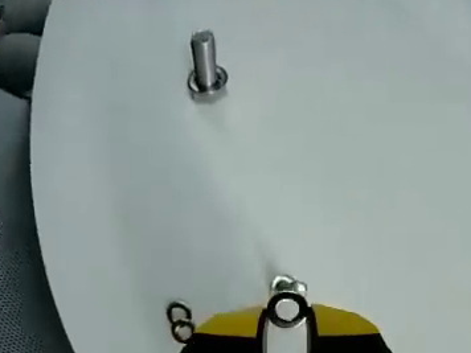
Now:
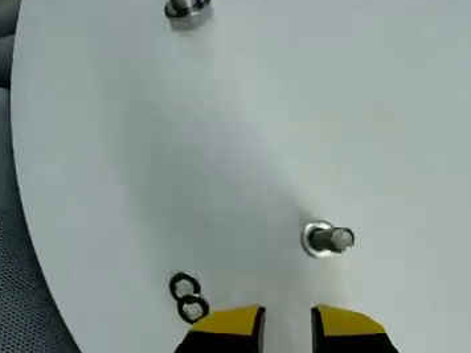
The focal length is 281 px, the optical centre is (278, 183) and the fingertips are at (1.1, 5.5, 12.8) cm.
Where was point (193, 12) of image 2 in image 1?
[212, 91]
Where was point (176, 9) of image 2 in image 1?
[198, 86]
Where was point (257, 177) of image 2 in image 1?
[243, 236]
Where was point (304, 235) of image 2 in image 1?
[272, 285]
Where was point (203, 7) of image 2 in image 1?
[220, 87]
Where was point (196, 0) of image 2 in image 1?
[215, 80]
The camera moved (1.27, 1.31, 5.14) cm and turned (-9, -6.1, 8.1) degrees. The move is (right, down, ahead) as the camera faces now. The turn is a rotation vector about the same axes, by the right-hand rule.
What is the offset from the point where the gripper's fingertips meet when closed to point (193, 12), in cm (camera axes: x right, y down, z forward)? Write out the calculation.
In image 1: (212, 91)
Lens distortion: too large to triangulate
Depth ≈ 16.3 cm
Right of the camera ≈ -5.9 cm
Down from the camera ≈ -11.9 cm
Offset = (right, down, depth) - fingertips = (-5.9, -11.9, 16.3) - (1.1, 5.5, 12.8) = (-7.0, -17.4, 3.5) cm
Between the fingers? no
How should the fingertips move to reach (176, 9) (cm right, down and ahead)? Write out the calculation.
In image 1: (198, 86)
Lens distortion: too large to triangulate
Depth ≈ 16.2 cm
Right of the camera ≈ -7.3 cm
Down from the camera ≈ -12.4 cm
Offset = (right, down, depth) - fingertips = (-7.3, -12.4, 16.2) - (1.1, 5.5, 12.8) = (-8.4, -17.9, 3.4) cm
Between the fingers? no
